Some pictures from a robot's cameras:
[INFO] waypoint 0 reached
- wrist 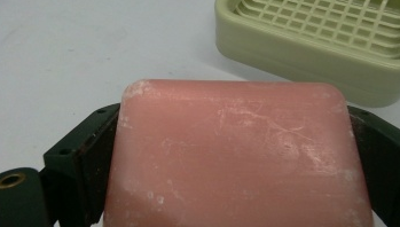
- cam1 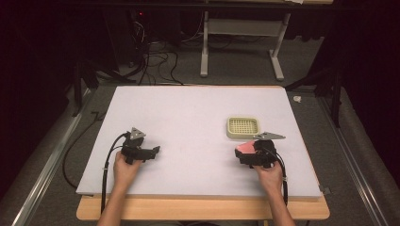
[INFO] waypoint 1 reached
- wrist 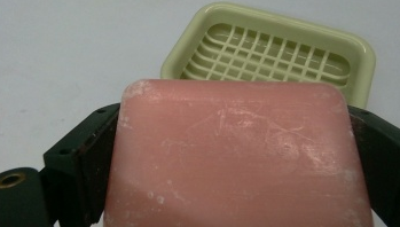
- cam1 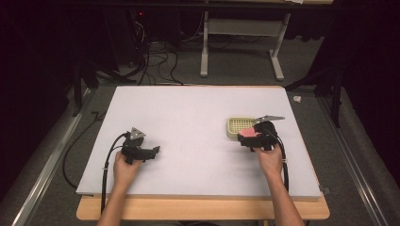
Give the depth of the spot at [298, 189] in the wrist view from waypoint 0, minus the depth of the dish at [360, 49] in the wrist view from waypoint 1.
-8.4 cm.

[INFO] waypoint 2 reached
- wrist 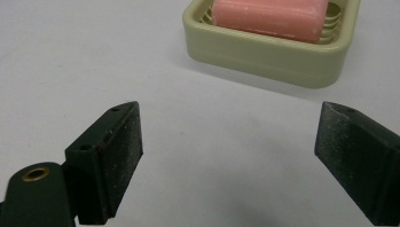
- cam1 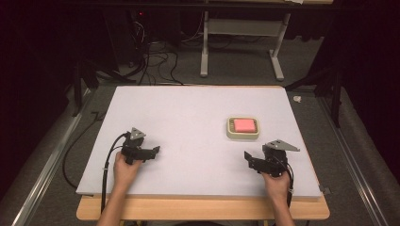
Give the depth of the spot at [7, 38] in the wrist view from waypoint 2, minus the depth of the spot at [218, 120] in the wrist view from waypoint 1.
19.6 cm.

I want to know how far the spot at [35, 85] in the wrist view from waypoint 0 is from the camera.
19.1 cm.

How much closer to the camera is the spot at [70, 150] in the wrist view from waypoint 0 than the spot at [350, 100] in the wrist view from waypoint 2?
10.0 cm.

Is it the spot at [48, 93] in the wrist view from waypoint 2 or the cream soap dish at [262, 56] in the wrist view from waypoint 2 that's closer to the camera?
The cream soap dish at [262, 56] in the wrist view from waypoint 2.

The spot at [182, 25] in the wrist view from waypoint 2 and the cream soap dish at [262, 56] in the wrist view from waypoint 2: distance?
9.9 cm.

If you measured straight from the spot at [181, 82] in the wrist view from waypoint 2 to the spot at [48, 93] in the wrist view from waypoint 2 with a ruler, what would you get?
11.4 cm.

